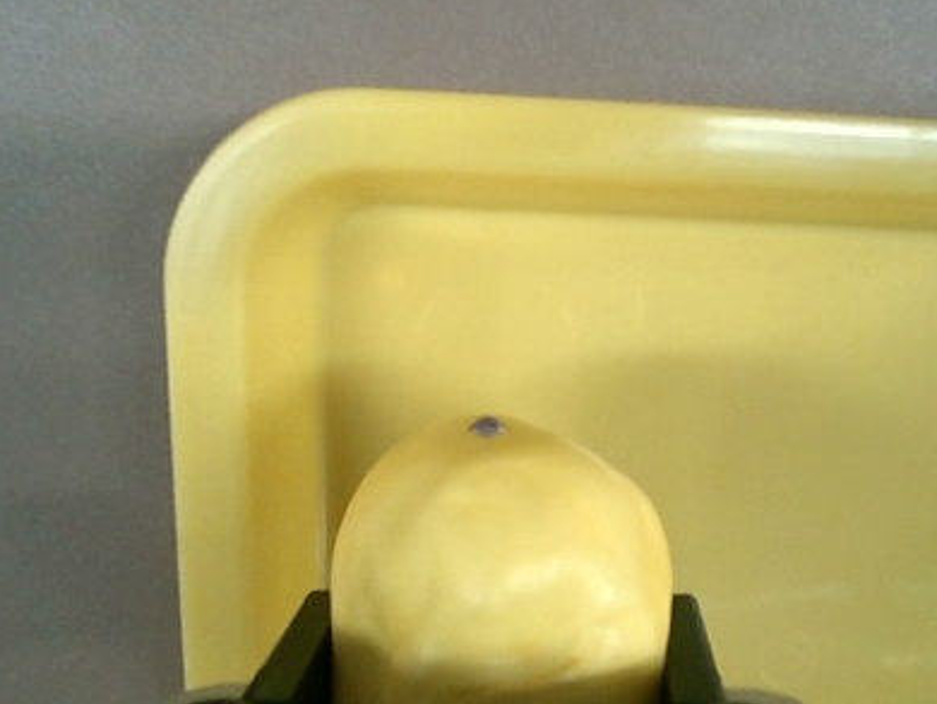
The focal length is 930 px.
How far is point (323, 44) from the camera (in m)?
0.19
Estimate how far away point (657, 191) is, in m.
0.18
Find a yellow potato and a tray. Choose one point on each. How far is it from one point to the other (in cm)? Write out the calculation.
Yellow potato: at (491, 563), depth ≈ 12.7 cm
Tray: at (868, 366), depth ≈ 20.9 cm
Offset in the image plane ≈ 8.2 cm
Depth offset = 20.9 − 12.7 = 8.2 cm
Total distance = √(offset in the image plane² + depth offset²) = √(8.2² + 8.2²) = 11.6 cm
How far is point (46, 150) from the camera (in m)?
0.19
